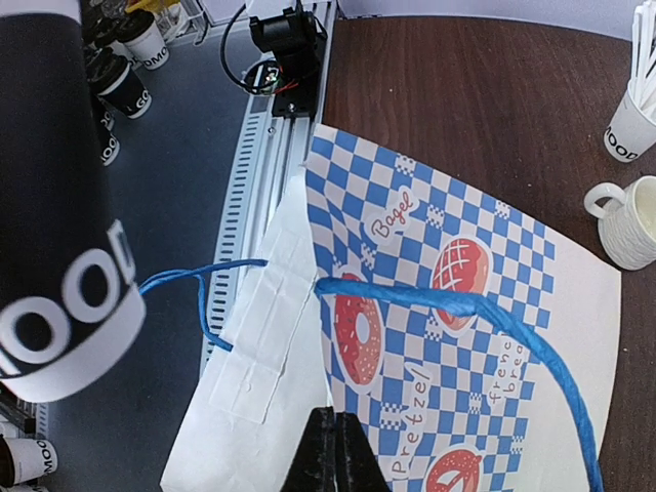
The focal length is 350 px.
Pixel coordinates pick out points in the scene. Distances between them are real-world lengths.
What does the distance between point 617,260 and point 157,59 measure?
2.909 ft

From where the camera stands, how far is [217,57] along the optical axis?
59.0 centimetres

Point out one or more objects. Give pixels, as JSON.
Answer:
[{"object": "blue-checkered bag", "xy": [461, 277]}, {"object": "cream mug", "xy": [641, 220]}, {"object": "cup", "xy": [51, 204]}]

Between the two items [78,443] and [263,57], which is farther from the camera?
[263,57]

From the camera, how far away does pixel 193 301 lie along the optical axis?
434mm

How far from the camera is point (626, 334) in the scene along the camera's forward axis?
319 mm

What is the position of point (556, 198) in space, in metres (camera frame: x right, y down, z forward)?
(0.294, -0.060, 0.392)

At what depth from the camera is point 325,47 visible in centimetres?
53.8

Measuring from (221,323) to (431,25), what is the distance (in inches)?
23.55

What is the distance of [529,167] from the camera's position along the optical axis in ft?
1.351

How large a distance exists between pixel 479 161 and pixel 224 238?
1.170 ft

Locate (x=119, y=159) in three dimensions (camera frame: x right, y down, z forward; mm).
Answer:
(-398, -157, 552)

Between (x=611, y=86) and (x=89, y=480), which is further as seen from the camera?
(x=611, y=86)

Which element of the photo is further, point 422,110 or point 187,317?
point 422,110

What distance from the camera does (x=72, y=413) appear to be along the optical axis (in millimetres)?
413

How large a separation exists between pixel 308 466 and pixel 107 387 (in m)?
0.515

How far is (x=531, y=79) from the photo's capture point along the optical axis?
45.6 cm

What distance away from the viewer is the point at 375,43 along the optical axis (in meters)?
0.529
